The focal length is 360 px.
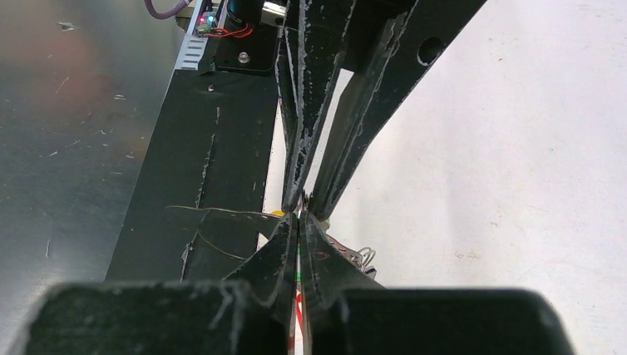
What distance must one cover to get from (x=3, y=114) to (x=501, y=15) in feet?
2.06

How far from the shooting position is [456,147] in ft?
1.29

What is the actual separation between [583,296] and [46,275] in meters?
0.48

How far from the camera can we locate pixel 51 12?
446 mm

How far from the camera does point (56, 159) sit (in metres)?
0.35

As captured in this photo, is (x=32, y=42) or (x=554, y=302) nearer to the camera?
(x=554, y=302)

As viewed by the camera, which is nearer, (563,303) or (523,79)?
(563,303)

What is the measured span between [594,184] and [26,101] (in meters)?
0.62

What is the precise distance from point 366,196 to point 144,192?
0.22 meters

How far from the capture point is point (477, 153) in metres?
0.39

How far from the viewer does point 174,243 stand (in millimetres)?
322

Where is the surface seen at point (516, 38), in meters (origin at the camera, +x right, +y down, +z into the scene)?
(0.269, -0.184, 0.482)

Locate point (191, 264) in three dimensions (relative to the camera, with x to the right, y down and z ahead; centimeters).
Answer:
(-10.9, 7.8, 31.5)

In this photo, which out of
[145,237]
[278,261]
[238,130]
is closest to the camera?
[278,261]

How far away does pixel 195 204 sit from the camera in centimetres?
34.1

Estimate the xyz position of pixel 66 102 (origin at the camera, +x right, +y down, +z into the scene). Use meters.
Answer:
(-0.273, -0.083, 0.386)

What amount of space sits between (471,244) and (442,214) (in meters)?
0.04

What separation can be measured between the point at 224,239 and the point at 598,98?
0.47 metres

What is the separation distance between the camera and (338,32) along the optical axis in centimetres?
11.8

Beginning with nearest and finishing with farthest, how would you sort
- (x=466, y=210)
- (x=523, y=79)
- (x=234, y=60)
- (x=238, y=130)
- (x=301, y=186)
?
1. (x=301, y=186)
2. (x=466, y=210)
3. (x=238, y=130)
4. (x=234, y=60)
5. (x=523, y=79)

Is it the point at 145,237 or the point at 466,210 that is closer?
the point at 145,237

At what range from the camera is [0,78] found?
0.39 m

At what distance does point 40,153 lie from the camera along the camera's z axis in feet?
1.17
